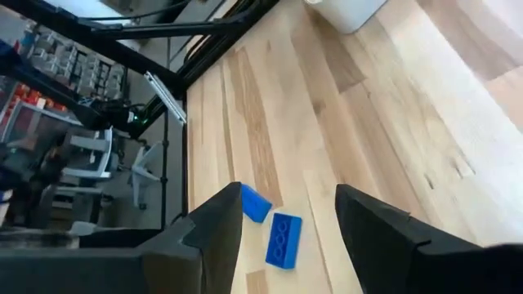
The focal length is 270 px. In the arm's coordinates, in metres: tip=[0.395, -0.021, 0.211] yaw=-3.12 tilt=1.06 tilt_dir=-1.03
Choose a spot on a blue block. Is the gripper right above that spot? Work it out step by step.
Blue block: at (286, 229)
Going straight down, the gripper lands at: (425, 249)
Gap right in the picture ~ -0.146 m
Gap up in the picture ~ 0.035 m
Picture right, in the arm's axes = (cos(yaw), sin(yaw)) = (cos(-3.12), sin(-3.12)) = (-1.000, -0.022)
Picture up, in the arm's axes = (-sin(yaw), cos(yaw)) = (0.022, -1.000)
Move = gap right * picture right + gap up * picture up = -0.146 * (-1.000, -0.022) + 0.035 * (0.022, -1.000) = (0.147, -0.032) m
Target = tip + move = (0.395, -0.021) + (0.147, -0.032) = (0.542, -0.053) m
Length of the move = sqrt(0.147**2 + (-0.032)**2) = 0.150 m
Lined up (within 0.02 m)? 0.150 >= 0.02, so no
